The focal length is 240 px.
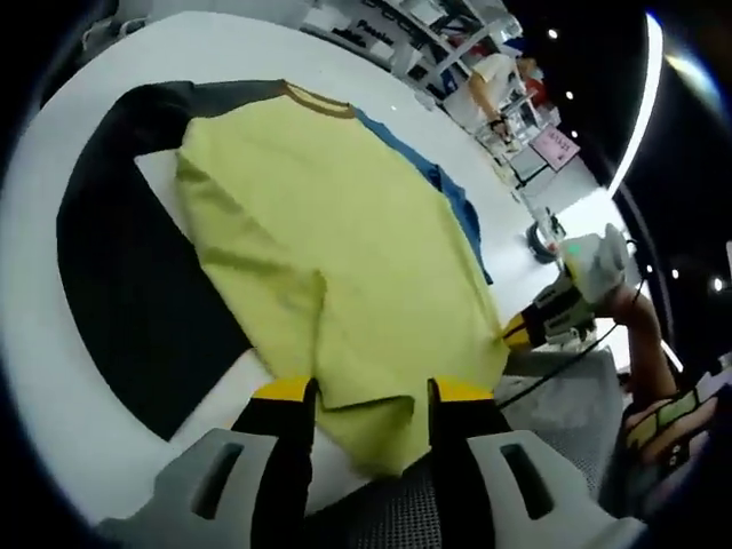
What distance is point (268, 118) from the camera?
0.645 ft

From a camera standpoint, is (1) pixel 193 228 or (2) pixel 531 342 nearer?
(1) pixel 193 228

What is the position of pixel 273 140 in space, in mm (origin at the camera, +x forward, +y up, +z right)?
(187, 124, -90)

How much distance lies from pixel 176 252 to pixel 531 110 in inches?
179.65

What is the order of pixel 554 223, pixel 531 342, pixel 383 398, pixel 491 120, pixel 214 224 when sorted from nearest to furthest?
pixel 214 224
pixel 383 398
pixel 531 342
pixel 491 120
pixel 554 223

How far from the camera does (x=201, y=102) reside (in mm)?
146

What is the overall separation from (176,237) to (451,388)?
163 mm

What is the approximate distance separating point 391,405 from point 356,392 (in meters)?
0.031

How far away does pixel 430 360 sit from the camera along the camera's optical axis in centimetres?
18.6

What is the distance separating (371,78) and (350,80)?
22.5 cm

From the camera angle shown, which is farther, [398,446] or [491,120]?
[491,120]

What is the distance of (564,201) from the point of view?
3.565 meters

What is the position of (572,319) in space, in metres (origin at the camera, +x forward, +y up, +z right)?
(0.207, -0.053, 0.235)

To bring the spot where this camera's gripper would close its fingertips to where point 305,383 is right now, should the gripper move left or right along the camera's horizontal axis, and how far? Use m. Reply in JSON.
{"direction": "left", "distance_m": 0.026}

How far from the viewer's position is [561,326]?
214 millimetres

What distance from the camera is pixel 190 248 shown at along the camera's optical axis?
4.21 inches

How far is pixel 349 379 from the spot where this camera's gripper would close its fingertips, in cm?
2.0

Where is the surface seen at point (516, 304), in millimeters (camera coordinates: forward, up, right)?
(385, -57, 266)

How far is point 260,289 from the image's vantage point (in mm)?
126

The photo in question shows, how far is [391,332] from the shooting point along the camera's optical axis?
174 mm

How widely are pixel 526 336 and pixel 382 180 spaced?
25.6 cm

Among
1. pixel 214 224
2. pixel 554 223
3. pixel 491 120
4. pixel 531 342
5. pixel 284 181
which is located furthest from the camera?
pixel 554 223

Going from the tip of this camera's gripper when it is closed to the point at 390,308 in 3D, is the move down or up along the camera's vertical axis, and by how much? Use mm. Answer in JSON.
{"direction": "up", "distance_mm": 24}

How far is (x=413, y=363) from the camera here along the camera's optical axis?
0.174m

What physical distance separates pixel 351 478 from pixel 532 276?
0.688 meters

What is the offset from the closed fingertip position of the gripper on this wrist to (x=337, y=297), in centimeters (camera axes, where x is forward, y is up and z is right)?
(3.4, 3.5, -1.9)

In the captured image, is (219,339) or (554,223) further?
(554,223)
